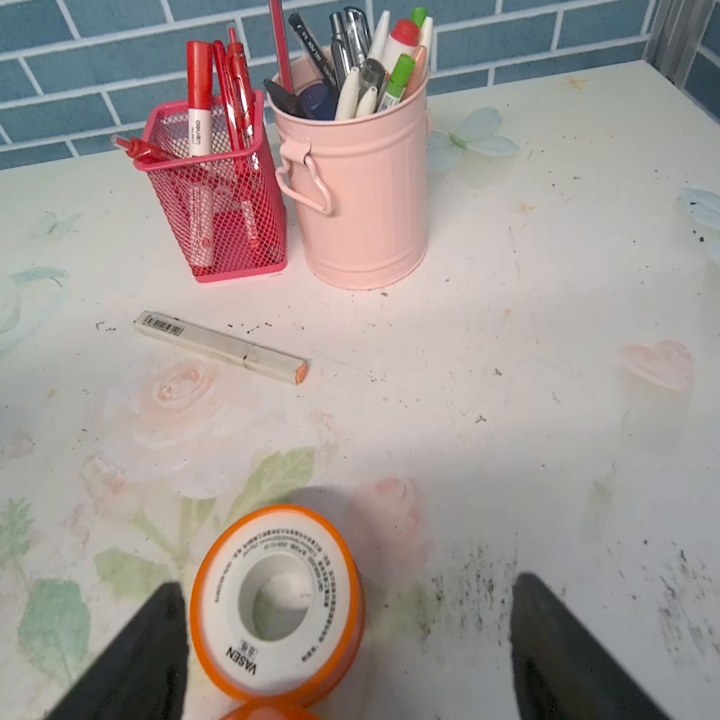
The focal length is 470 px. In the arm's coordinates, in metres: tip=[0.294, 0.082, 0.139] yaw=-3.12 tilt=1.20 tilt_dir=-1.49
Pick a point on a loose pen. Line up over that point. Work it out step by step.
Loose pen: pixel (221, 345)
Going straight down, the gripper lands at: (389, 690)
Error right in the image ~ -0.097 m
Error up in the image ~ 0.174 m
Image right, in the arm's axes = (cos(yaw), sin(yaw)) = (cos(-3.12), sin(-3.12)) = (-1.000, -0.022)
Image up, in the arm's axes = (-sin(yaw), cos(yaw)) = (0.022, -1.000)
Move = error right * image right + error up * image up = -0.097 * (-1.000, -0.022) + 0.174 * (0.022, -1.000) = (0.101, -0.172) m
New position = tip + move = (0.294, 0.082) + (0.101, -0.172) = (0.395, -0.090) m
Length of the move = sqrt(0.101**2 + (-0.172)**2) = 0.199 m
Lined up to begin with (within 0.02 m)? 0.199 >= 0.02, so no
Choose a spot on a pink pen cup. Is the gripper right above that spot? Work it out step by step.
Pink pen cup: pixel (359, 182)
Going straight down, the gripper lands at: (389, 690)
Error right in the image ~ 0.005 m (measured parallel to the ground, though from here the point appears left of the landing spot)
Error up in the image ~ 0.215 m
Image right, in the arm's axes = (cos(yaw), sin(yaw)) = (cos(-3.12), sin(-3.12)) = (-1.000, -0.022)
Image up, in the arm's axes = (-sin(yaw), cos(yaw)) = (0.022, -1.000)
Move = error right * image right + error up * image up = 0.005 * (-1.000, -0.022) + 0.215 * (0.022, -1.000) = (0.000, -0.215) m
New position = tip + move = (0.294, 0.082) + (0.000, -0.215) = (0.294, -0.133) m
Length of the move = sqrt(0.000**2 + (-0.215)**2) = 0.215 m
Lined up (within 0.02 m)? 0.215 >= 0.02, so no
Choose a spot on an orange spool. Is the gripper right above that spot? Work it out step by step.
Orange spool: pixel (277, 606)
Going straight down, the gripper lands at: (389, 690)
Error right in the image ~ -0.049 m
Error up in the image ~ 0.030 m
Image right, in the arm's axes = (cos(yaw), sin(yaw)) = (cos(-3.12), sin(-3.12)) = (-1.000, -0.022)
Image up, in the arm's axes = (-sin(yaw), cos(yaw)) = (0.022, -1.000)
Move = error right * image right + error up * image up = -0.049 * (-1.000, -0.022) + 0.030 * (0.022, -1.000) = (0.050, -0.029) m
New position = tip + move = (0.294, 0.082) + (0.050, -0.029) = (0.344, 0.053) m
Length of the move = sqrt(0.050**2 + (-0.029)**2) = 0.058 m
Lined up (within 0.02 m)? 0.058 >= 0.02, so no
